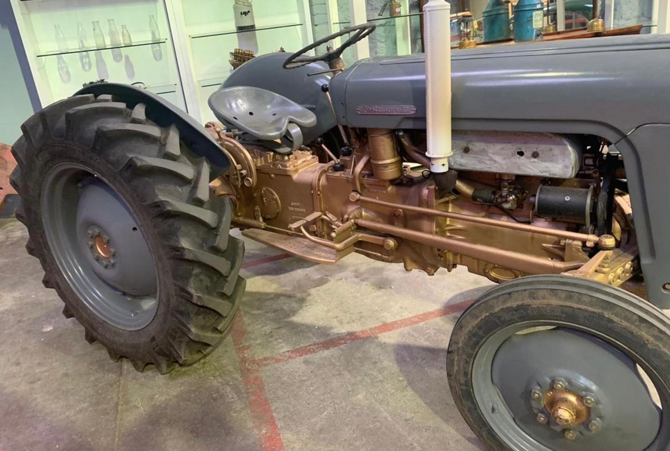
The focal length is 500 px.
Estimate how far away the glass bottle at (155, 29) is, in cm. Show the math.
Endpoints: (151, 14), (156, 41)
Actual span ≈ 24.6 cm
Span in pixels = √((156 − 151)² + (41 − 14)²) = 27 px
Distance = focal length × actual span ÷ span in pixels = 500 × 24.6 ÷ 27 = 455.6 cm
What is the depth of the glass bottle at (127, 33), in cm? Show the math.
Endpoints: (123, 24), (128, 45)
Actual span ≈ 19.0 cm
Span in pixels = √((128 − 123)² + (45 − 24)²) = 22 px
Distance = focal length × actual span ÷ span in pixels = 500 × 19.0 ÷ 22 = 431.8 cm
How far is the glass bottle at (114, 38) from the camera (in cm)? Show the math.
Endpoints: (111, 19), (118, 62)
Actual span ≈ 38.9 cm
Span in pixels = √((118 − 111)² + (62 − 19)²) = 44 px
Distance = focal length × actual span ÷ span in pixels = 500 × 38.9 ÷ 44 = 442.0 cm
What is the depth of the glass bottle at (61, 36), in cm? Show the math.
Endpoints: (55, 24), (64, 51)
Actual span ≈ 24.5 cm
Span in pixels = √((64 − 55)² + (51 − 24)²) = 28 px
Distance = focal length × actual span ÷ span in pixels = 500 × 24.5 ÷ 28 = 437.5 cm
